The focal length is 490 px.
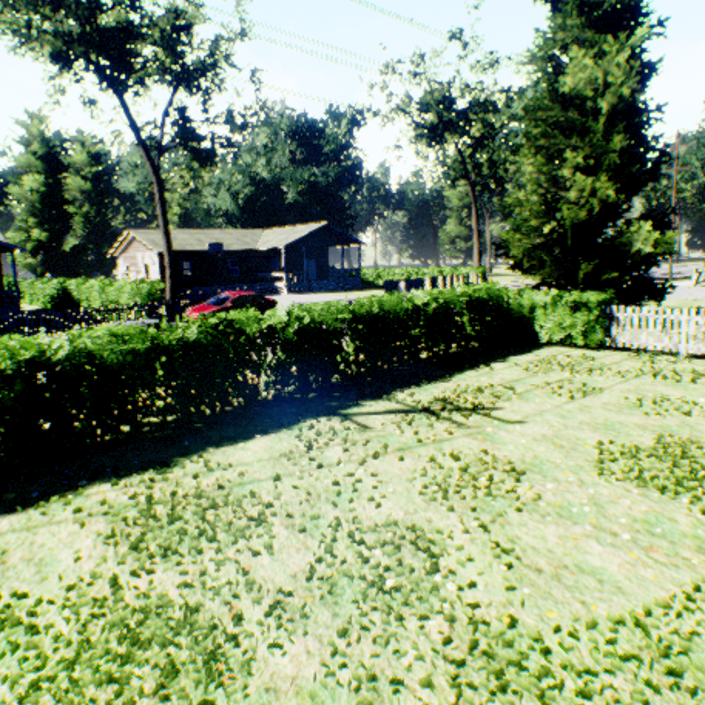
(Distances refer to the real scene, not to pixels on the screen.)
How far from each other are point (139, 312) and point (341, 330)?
1778cm

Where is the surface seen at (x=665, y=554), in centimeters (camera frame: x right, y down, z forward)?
(317, 205, 550)

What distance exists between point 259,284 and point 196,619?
4586cm

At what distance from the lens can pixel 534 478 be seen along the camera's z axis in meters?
7.23

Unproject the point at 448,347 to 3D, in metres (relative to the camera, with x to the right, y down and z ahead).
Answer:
(2.75, -0.18, 14.96)

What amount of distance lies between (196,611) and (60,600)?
54.5 inches

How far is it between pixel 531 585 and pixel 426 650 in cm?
138

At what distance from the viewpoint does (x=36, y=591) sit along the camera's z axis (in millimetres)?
4774

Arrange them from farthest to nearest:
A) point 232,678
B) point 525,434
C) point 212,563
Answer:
point 525,434 > point 212,563 > point 232,678

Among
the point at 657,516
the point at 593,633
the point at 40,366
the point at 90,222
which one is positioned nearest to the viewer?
the point at 593,633

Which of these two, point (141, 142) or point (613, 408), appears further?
point (141, 142)

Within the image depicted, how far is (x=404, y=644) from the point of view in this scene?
4.23m

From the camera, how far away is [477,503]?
6.54 meters

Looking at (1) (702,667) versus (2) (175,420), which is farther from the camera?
(2) (175,420)

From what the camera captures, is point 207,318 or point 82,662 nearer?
point 82,662

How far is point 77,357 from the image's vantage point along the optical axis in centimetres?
775

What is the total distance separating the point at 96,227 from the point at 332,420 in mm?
76689

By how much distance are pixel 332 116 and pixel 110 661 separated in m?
71.2

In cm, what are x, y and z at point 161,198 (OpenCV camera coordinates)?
(-1116, -897, 2723)

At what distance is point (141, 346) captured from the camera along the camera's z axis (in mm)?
8388

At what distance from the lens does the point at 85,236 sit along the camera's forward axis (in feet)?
235

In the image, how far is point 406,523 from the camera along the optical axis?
6.06 meters

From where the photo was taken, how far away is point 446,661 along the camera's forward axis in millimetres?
4074
